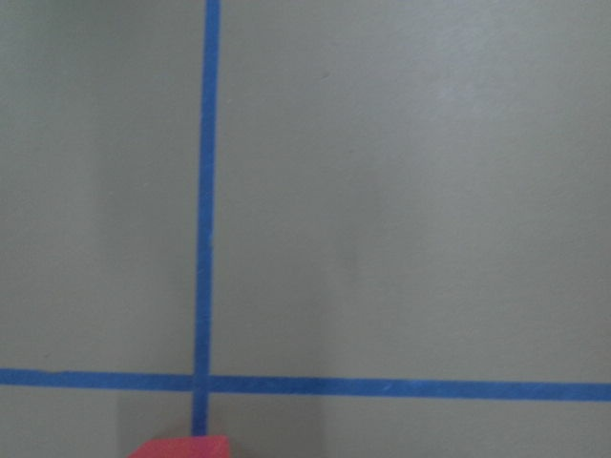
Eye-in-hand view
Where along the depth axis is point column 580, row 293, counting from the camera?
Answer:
Point column 580, row 293 has a depth from the camera of 250 millimetres.
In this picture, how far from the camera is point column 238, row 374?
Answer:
Seen from the camera, point column 238, row 374 lies at a depth of 263 millimetres.
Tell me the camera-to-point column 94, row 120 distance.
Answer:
Point column 94, row 120 lies at roughly 287 millimetres from the camera.
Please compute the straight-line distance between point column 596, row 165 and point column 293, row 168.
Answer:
The 3D distance between point column 596, row 165 and point column 293, row 168 comes to 178 millimetres.
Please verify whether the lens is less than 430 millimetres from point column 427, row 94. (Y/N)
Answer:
Y
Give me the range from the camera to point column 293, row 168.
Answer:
From where the picture was taken, point column 293, row 168 is about 272 millimetres away.
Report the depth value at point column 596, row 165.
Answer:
Along the camera's viewing axis, point column 596, row 165 is 256 millimetres out.
